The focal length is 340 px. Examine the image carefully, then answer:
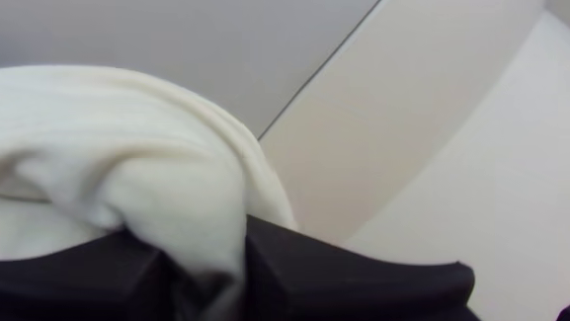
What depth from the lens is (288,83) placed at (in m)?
0.564

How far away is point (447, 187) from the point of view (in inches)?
50.66

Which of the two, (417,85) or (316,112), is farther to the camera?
(417,85)

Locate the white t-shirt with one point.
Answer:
[61,127]

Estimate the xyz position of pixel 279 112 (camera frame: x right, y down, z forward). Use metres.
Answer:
(-0.010, -0.086, 0.607)

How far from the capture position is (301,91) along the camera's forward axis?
59.9cm

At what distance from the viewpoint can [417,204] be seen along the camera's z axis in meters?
1.341

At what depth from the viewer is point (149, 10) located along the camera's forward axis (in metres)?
0.343

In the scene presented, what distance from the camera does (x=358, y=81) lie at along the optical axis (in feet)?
2.188

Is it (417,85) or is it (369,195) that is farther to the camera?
(369,195)

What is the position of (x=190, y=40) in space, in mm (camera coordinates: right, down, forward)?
(-119, -154, 405)

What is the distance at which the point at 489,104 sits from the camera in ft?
4.067

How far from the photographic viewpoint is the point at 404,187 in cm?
138.2

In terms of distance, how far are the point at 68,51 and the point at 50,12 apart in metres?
0.056

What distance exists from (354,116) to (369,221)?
796mm

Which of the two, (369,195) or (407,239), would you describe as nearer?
(369,195)

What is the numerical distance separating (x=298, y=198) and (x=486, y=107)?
3.108 ft

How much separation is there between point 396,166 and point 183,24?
951mm
